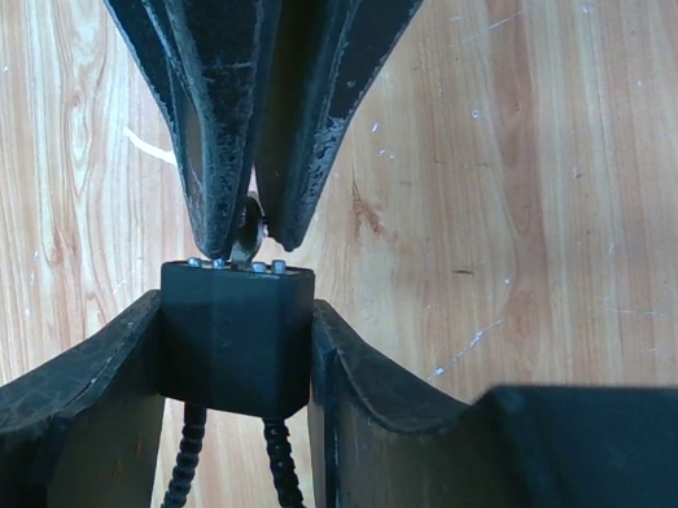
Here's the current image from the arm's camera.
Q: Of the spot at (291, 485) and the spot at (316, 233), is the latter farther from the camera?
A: yes
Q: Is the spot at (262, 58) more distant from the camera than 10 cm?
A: no
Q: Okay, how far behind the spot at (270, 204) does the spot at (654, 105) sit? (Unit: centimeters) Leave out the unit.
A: 12.0
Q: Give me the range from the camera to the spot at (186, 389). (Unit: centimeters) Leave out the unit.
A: 11.7
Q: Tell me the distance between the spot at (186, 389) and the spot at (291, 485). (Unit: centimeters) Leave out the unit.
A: 3.1
